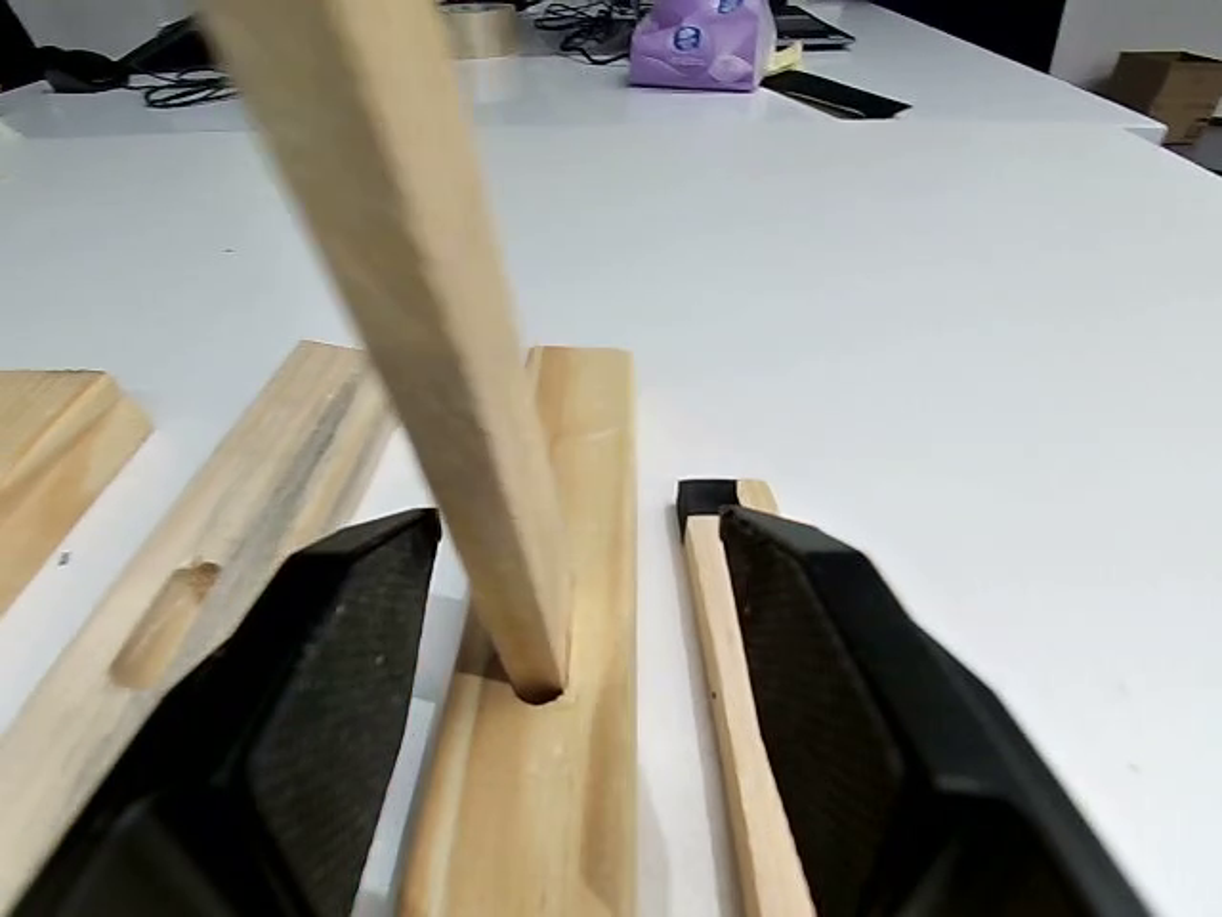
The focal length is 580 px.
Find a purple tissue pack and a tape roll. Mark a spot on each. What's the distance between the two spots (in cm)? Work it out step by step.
Purple tissue pack: at (694, 42), depth: about 49.5 cm
Tape roll: at (482, 29), depth: about 66.0 cm
Difference across the image: about 25.6 cm
Depth difference = 66.0 - 49.5 = 16.5 cm
Straight-line distance = sqrt(difference across the image^2 + depth difference^2) = sqrt(25.6^2 + 16.5^2) = 30.5 cm
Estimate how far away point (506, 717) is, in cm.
10.4
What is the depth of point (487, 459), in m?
0.064
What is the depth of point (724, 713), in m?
0.113
